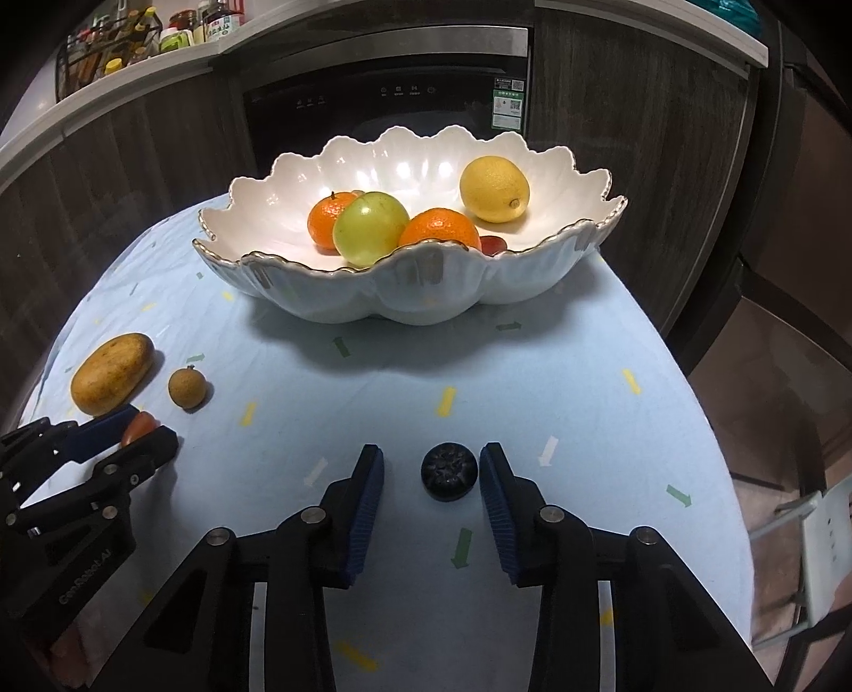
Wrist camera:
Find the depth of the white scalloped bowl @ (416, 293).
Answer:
11.7 centimetres
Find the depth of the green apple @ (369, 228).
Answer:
17.1 centimetres
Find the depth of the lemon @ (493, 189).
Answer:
20.8 centimetres
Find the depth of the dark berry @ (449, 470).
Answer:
11.3 centimetres
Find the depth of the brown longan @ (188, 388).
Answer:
13.6 centimetres
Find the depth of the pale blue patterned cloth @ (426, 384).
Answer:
15.2 centimetres
